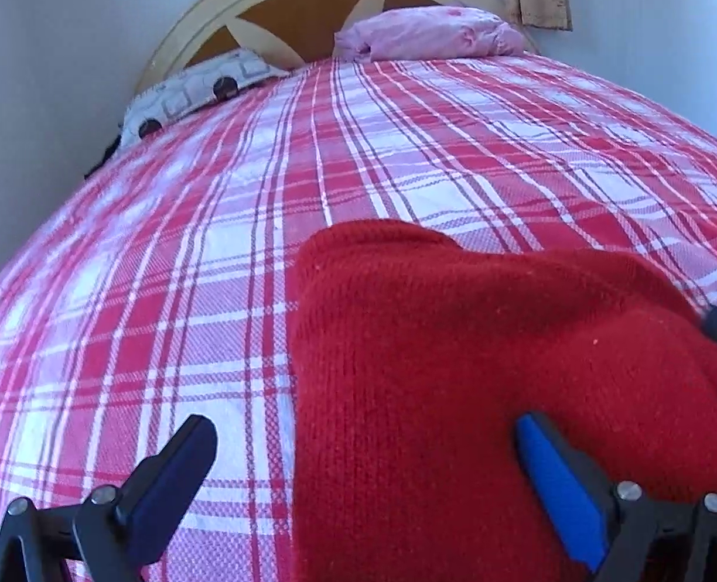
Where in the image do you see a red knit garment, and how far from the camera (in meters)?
[490,384], 0.104 meters

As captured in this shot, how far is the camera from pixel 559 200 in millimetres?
227

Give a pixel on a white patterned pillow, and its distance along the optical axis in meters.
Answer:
[184,98], 0.892 meters

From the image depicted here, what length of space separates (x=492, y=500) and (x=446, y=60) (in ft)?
3.367

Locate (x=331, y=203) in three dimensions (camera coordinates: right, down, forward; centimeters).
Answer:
(-2.1, -6.9, 27.6)

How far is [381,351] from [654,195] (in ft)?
0.942

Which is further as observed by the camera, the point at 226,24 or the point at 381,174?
the point at 226,24

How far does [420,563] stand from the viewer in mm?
66

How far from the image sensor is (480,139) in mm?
334

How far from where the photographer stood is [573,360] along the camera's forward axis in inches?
4.13

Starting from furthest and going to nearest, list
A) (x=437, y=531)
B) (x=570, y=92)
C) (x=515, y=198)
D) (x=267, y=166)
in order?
(x=570, y=92)
(x=267, y=166)
(x=515, y=198)
(x=437, y=531)

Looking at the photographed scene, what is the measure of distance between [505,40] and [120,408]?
125.0cm

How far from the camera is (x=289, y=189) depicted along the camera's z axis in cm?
31.2

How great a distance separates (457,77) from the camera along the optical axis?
1.989 ft

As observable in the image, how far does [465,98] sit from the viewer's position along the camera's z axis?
465 millimetres

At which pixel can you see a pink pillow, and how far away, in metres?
[432,33], 0.829 metres

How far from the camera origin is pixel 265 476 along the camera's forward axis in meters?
0.129

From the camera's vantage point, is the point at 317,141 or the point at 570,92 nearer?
the point at 317,141

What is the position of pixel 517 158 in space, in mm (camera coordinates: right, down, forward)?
(143, -123, 288)

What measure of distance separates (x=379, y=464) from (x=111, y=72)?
1.857 m
